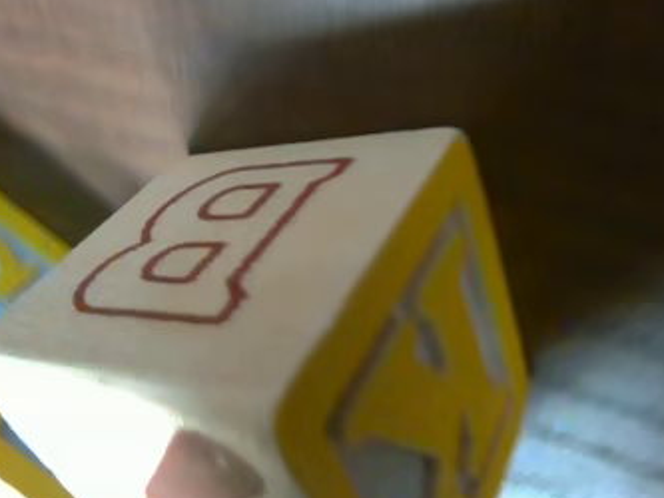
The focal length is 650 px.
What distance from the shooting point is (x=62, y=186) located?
7.9cm

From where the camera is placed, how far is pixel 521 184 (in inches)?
1.96

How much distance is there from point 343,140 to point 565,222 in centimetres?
1.9

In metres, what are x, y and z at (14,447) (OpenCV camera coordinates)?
(-0.037, 0.023, 0.073)

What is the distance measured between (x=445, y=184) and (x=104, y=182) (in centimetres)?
4.4

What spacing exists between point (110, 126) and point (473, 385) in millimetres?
45

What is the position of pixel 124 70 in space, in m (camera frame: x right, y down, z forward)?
(-0.020, -0.017, 0.062)

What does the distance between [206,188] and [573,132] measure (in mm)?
30

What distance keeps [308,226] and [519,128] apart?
0.02 m

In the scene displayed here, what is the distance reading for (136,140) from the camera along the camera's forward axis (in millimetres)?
67

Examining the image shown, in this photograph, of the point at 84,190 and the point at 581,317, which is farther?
the point at 84,190

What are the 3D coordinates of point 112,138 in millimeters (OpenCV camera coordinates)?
(-23, -12, 69)

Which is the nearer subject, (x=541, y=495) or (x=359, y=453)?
(x=359, y=453)

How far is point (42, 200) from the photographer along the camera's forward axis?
0.08 metres

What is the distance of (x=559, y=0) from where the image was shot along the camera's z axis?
0.133 feet

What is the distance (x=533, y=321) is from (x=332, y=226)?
0.075ft

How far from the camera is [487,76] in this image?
0.05 meters

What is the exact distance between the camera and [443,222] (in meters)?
0.05

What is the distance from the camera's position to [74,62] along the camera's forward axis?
0.211ft

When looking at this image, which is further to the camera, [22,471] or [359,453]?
[22,471]

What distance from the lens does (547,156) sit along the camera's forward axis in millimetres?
47
